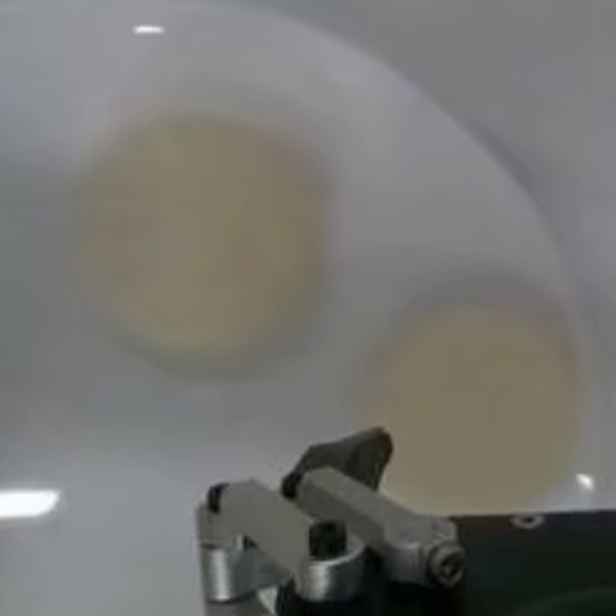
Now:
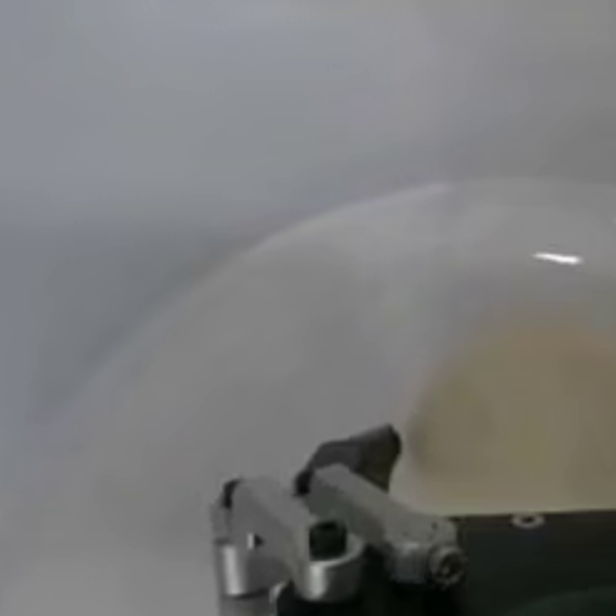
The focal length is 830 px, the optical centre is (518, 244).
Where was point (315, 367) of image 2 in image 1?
out of view
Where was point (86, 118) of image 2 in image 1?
out of view
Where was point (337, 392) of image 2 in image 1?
out of view
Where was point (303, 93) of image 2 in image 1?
out of view
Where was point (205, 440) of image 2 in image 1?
out of view
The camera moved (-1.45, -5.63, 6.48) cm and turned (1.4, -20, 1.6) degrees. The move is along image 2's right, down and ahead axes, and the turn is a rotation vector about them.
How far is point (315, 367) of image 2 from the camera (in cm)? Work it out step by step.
In image 1: out of view, so can't triangulate
Depth by eye ≈ 24.3 cm
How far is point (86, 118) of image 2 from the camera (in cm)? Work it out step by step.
In image 1: out of view, so can't triangulate
Depth by eye ≈ 26.0 cm
